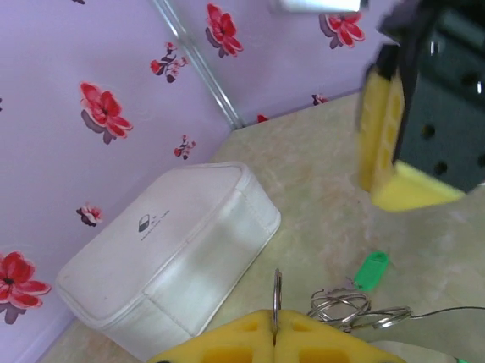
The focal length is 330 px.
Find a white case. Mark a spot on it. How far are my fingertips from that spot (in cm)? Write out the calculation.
Where the fingertips would meet: at (274, 306), depth: about 9.5 cm
White case: at (147, 283), depth: about 33.1 cm
Forward = object depth - fingertip depth = 33.1 - 9.5 = 23.6 cm
Right of the fingertips: about -12.4 cm
Down from the fingertips: about 5.1 cm
Straight-line distance = sqrt(forward^2 + right^2 + down^2) = sqrt(23.6^2 + (-12.4)^2 + 5.1^2) = 27.1 cm
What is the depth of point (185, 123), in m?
0.788
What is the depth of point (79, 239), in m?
0.581
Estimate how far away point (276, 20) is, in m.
0.689
